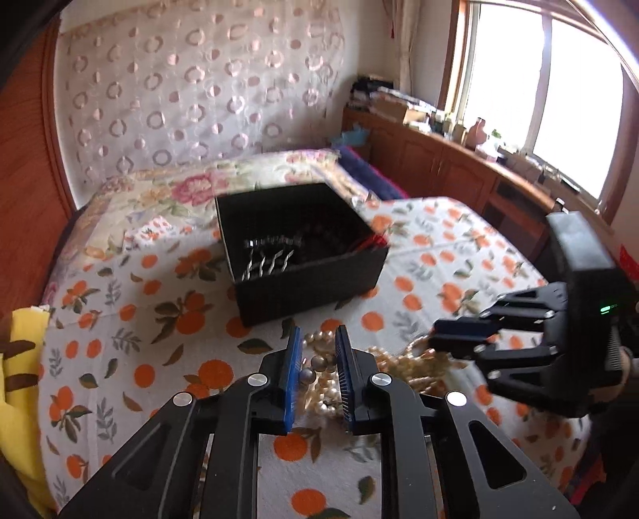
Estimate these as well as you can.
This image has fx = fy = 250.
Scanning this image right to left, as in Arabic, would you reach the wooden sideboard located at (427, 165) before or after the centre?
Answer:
Before.
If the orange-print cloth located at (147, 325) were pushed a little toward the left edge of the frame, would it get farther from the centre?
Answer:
Yes.
